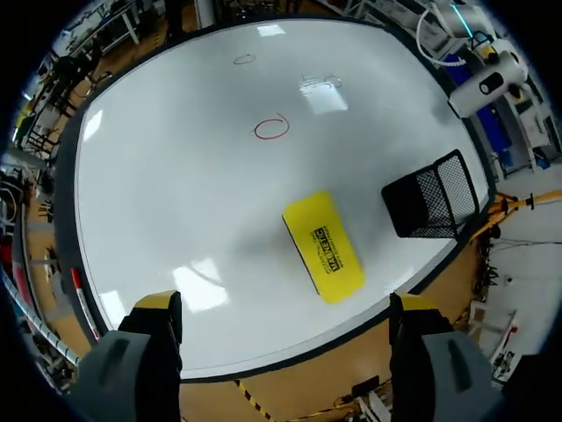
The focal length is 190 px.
Question: how far away is the eraser seen at <323, 245> from the camera in this shot
Tell me briefly.
Answer: Depth: 6.8 in.

Question: Is the surface at <215, 107> further away from the camera than the surface at <325, 221>? (Y/N)
Answer: Y

Question: What's the as-the-crow-flies distance from the eraser seen at <323, 245> to the surface at <320, 173>? Tell me briefly.
Answer: The distance is about 3.4 in.

Question: In this picture, how far from the camera is the surface at <320, 173>? Tell me briefly.
Answer: Maybe 8.2 in.

Question: the camera and the surface at <169, 166> less than 17 in apart? (Y/N)
Answer: Y

Question: How do the surface at <345, 286> and the surface at <255, 76> compare, which is closer to the camera? Tell me briefly.
Answer: The surface at <345, 286> is closest.

